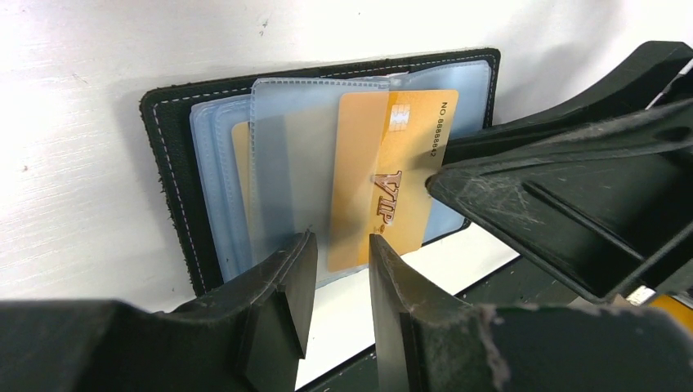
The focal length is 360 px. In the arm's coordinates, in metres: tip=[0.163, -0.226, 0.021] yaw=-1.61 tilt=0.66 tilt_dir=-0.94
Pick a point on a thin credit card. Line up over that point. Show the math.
Thin credit card: at (393, 131)
Where the gripper would land: (331, 230)
Error right in the image ≈ 0.025 m
Error up in the image ≈ 0.042 m
Image right, in the arm's axes = (cos(yaw), sin(yaw)) = (cos(-1.61), sin(-1.61)) = (-0.039, -0.999)
Image up, in the arm's axes = (-sin(yaw), cos(yaw)) = (0.999, -0.039)
Move = error right × image right + error up × image up = 0.025 × (-0.039, -0.999) + 0.042 × (0.999, -0.039) = (0.041, -0.027) m
New position = tip + move = (0.163, -0.226) + (0.041, -0.027) = (0.204, -0.253) m
Distance to move = √(0.041² + (-0.027)²) = 0.049 m
Lined up before the move (within 0.02 m)? 0.049 ≥ 0.02, so no
